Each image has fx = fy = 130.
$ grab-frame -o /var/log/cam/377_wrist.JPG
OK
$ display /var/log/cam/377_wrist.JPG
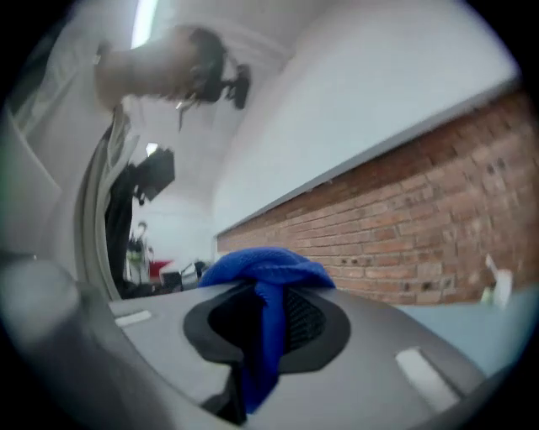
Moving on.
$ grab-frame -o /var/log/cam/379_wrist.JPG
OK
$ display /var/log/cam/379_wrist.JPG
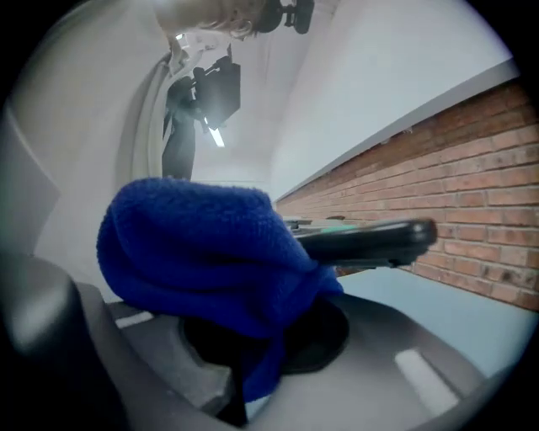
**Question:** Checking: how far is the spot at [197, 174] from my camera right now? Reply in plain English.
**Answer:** Around 368.3 centimetres.

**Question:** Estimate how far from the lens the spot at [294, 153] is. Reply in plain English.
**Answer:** I'd estimate 172.9 centimetres.

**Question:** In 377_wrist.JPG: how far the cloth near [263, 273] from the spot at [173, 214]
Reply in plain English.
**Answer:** About 412.8 centimetres.

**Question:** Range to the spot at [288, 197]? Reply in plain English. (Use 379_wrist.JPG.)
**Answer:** 265.9 centimetres.

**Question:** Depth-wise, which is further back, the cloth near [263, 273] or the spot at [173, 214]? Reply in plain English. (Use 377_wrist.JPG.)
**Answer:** The spot at [173, 214] lies farther out.

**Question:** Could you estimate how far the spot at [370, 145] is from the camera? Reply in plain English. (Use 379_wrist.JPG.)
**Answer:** 58.1 centimetres from the camera.

